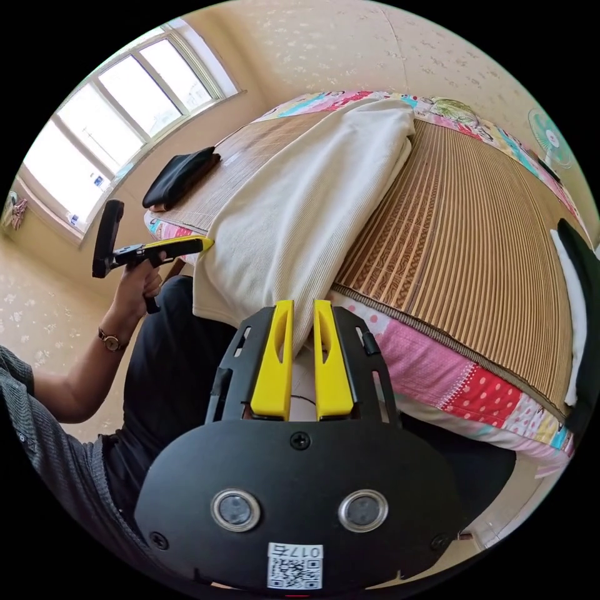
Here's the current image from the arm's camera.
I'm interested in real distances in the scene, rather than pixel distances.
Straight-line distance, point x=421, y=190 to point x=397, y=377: 0.304 m.
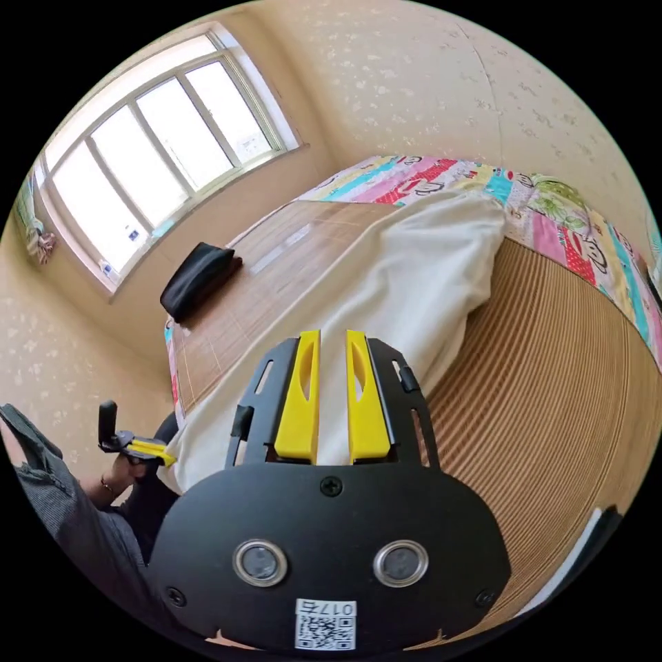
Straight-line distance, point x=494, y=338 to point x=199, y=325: 0.803 m.
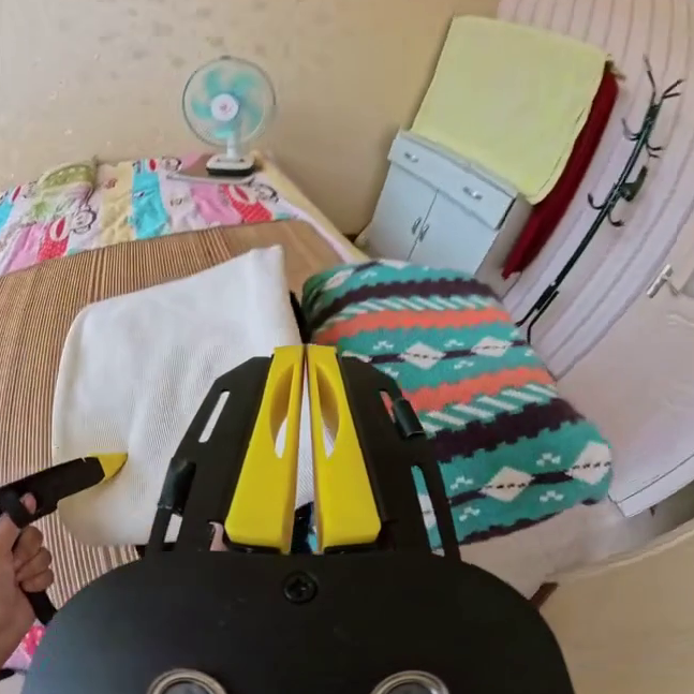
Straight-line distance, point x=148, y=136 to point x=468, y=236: 1.731 m.
